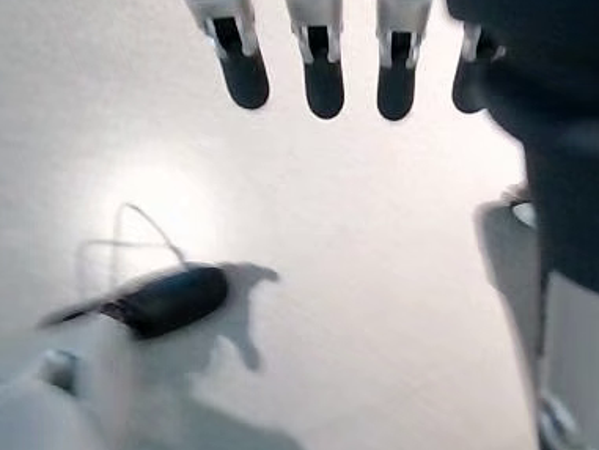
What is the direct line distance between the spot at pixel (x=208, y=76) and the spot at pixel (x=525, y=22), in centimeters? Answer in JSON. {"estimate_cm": 60.6}
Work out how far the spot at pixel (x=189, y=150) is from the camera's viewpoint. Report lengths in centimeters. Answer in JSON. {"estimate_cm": 62.4}
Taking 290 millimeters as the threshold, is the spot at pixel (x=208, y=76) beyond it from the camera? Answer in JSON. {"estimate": true}
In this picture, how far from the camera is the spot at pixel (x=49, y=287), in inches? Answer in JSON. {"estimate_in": 23.4}
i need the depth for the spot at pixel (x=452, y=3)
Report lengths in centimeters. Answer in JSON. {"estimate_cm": 7.6}
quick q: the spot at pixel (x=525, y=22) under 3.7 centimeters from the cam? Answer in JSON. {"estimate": false}
